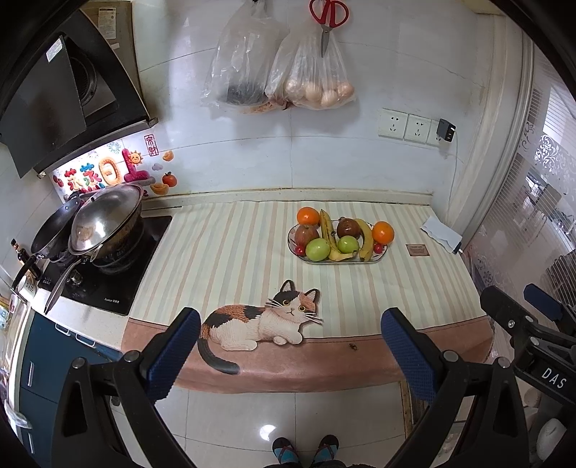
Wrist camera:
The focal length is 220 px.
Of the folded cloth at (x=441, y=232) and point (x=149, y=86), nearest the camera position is point (x=149, y=86).
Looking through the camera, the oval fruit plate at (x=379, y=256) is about 21.6 inches away.
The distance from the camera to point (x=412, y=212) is 28.3 inches.
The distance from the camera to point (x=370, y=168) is 26.3 inches.
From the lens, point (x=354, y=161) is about 25.7 inches away.
